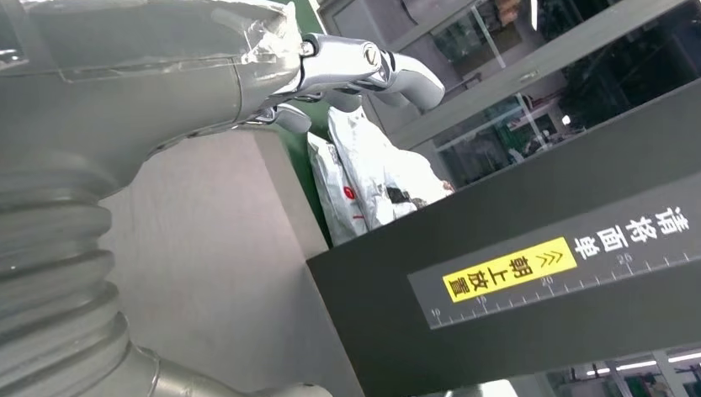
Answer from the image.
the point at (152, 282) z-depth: 219 mm
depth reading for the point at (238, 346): 250 mm
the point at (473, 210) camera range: 271 mm
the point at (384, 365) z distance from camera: 319 mm
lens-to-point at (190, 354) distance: 221 mm
